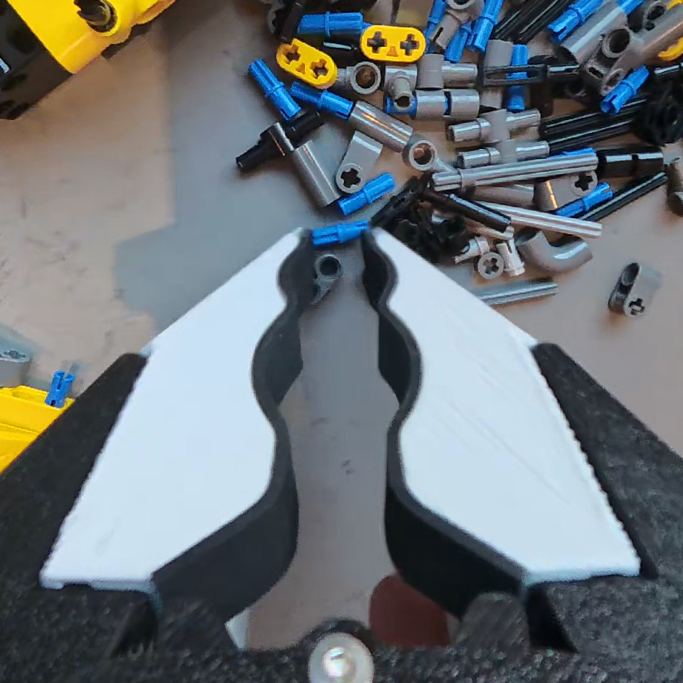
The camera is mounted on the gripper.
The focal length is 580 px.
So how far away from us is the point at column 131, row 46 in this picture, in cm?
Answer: It's roughly 13.7 cm from the lens.
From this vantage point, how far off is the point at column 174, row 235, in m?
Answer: About 0.152 m.
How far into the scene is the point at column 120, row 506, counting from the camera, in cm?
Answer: It's roughly 7.2 cm from the lens.
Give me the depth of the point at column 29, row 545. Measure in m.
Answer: The camera is 0.068 m from the point at column 29, row 545.
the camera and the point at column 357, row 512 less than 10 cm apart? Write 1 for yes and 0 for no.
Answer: 0
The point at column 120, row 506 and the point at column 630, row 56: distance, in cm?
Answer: Just about 15.0 cm.
